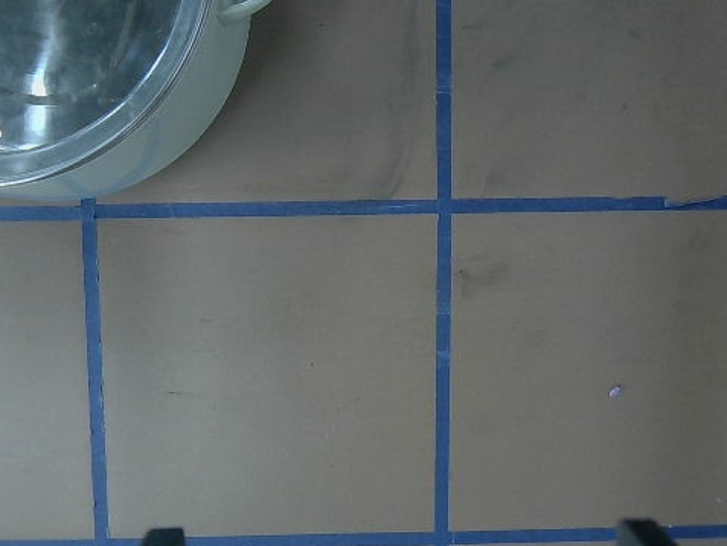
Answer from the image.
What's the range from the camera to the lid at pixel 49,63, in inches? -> 15.7
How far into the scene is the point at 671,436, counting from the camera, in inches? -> 20.0
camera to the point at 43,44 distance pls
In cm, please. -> 39.7
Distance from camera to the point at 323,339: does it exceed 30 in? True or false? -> false
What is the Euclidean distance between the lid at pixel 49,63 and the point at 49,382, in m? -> 0.219
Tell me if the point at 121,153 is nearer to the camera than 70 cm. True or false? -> true
